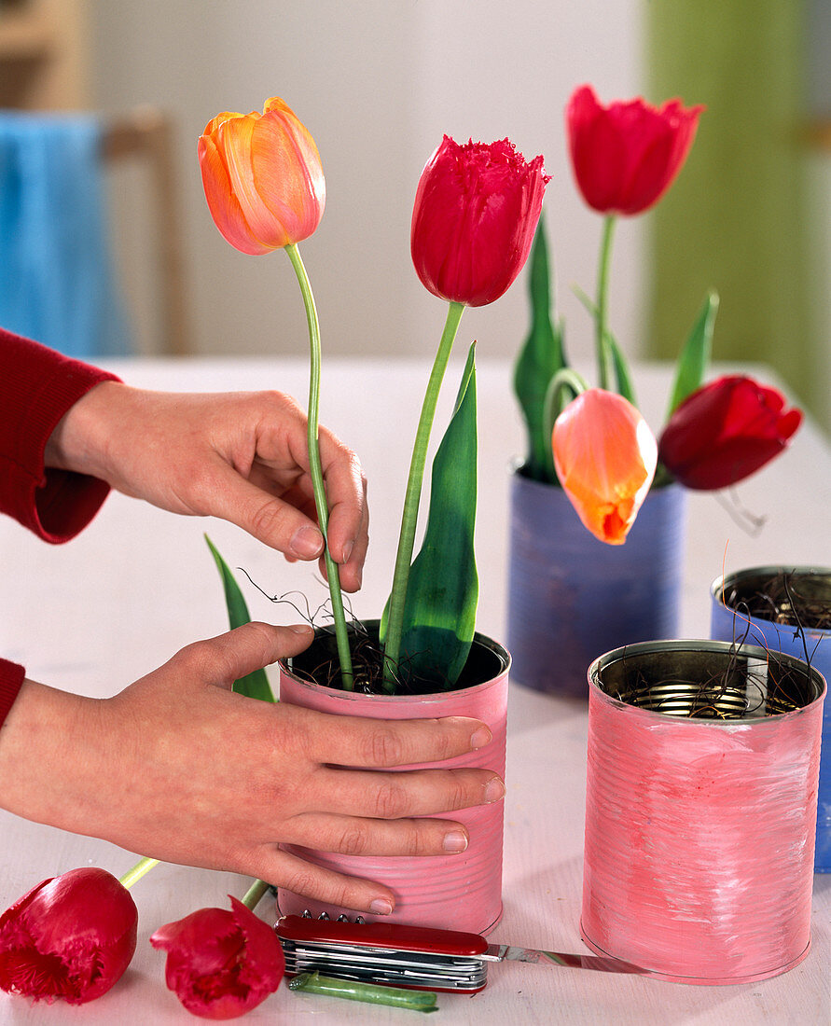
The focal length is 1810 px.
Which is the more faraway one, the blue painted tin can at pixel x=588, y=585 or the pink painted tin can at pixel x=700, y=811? The blue painted tin can.
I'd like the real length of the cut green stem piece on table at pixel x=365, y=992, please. About 6.2 cm.
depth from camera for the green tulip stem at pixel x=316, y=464 About 78.7 cm.
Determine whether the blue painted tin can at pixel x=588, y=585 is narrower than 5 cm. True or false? False.
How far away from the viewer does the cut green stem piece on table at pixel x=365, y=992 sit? About 75.0 cm.
